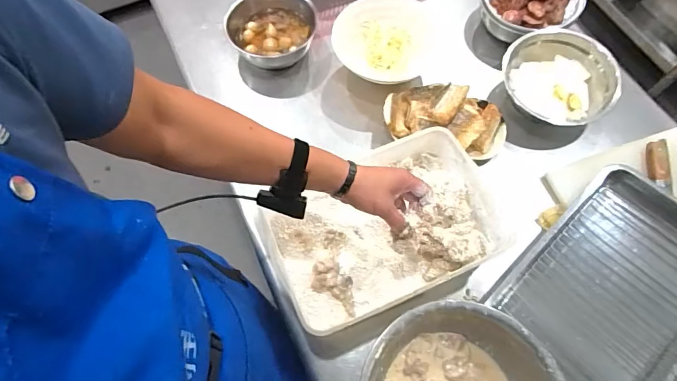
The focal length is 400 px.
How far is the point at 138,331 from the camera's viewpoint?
28.8 cm

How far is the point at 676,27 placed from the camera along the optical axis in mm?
1724

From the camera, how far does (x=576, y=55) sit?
0.82m

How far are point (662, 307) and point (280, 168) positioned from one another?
0.66m

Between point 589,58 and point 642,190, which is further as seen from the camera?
point 589,58

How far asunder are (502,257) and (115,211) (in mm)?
682

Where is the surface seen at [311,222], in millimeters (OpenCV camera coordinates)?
(-48, 56, 714)

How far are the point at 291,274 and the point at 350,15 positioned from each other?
569 millimetres

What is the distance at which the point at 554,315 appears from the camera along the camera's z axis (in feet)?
2.24

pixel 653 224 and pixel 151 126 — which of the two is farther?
pixel 653 224

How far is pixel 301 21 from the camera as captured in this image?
0.91 m

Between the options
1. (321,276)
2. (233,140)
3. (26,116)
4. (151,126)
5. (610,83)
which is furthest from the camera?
(610,83)

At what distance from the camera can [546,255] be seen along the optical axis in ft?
2.34

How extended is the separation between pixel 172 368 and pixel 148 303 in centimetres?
5.2

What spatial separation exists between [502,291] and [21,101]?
671mm

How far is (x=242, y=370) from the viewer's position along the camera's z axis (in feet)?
1.40

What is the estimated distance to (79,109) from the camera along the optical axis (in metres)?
0.32

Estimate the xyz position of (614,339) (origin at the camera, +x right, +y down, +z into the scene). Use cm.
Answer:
(44.2, 23.8, 66.1)

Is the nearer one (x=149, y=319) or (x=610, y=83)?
(x=149, y=319)

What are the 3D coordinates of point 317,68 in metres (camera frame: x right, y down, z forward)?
(-0.047, -0.268, 0.880)

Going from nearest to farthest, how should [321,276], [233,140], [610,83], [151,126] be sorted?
[151,126] → [233,140] → [321,276] → [610,83]

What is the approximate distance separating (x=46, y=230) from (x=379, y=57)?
750 millimetres

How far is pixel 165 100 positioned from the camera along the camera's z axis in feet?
1.38
